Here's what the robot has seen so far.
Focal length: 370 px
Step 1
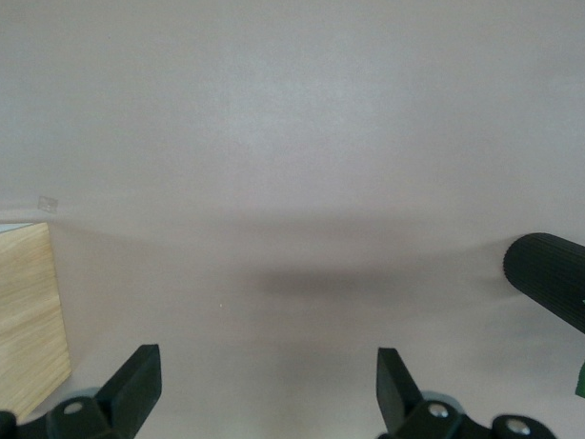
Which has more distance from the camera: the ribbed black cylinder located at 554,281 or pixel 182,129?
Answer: Pixel 182,129
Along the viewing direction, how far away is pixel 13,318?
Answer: 0.494 m
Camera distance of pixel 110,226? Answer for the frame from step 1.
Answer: 0.562 m
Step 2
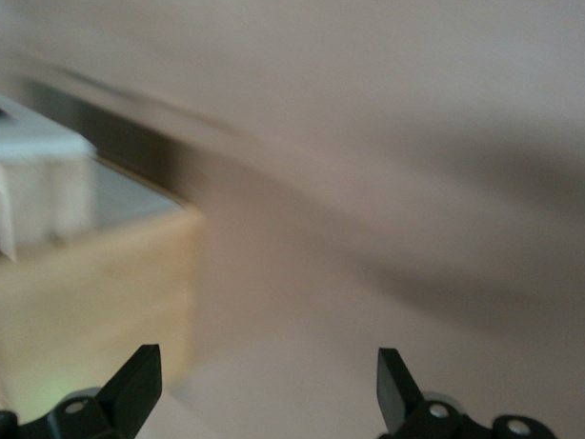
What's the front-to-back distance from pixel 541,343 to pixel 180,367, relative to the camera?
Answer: 0.230 m
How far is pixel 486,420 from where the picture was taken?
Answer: 0.280 m
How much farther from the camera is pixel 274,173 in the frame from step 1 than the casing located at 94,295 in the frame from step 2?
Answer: 0.210 m
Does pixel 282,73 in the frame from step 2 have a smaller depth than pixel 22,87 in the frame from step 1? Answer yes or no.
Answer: Yes
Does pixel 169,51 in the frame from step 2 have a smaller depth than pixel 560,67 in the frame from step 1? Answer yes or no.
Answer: Yes
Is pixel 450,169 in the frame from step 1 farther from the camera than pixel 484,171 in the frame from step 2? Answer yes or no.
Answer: Yes
